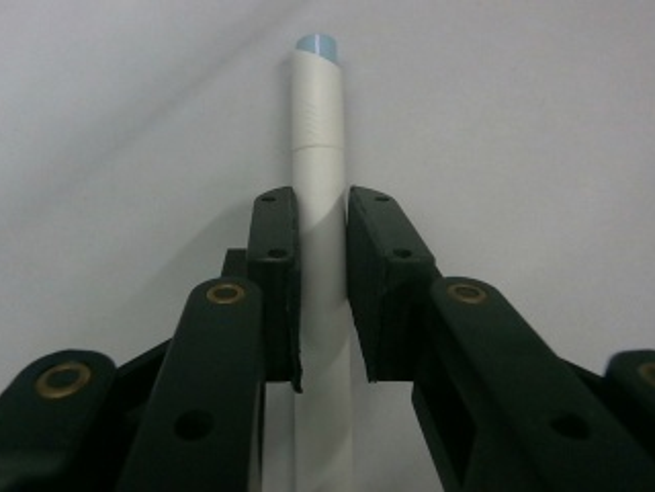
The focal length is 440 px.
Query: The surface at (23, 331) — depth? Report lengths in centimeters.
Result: 10.0 centimeters
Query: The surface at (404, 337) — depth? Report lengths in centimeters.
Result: 7.7 centimeters
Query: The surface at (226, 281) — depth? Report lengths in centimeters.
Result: 7.1 centimeters
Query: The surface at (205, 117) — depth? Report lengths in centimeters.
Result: 11.1 centimeters
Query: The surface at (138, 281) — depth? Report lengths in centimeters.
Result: 10.4 centimeters
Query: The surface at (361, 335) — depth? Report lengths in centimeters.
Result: 8.6 centimeters
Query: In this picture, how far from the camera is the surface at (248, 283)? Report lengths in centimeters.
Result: 6.9 centimeters
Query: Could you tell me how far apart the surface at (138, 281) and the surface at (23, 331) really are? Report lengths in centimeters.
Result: 2.9 centimeters
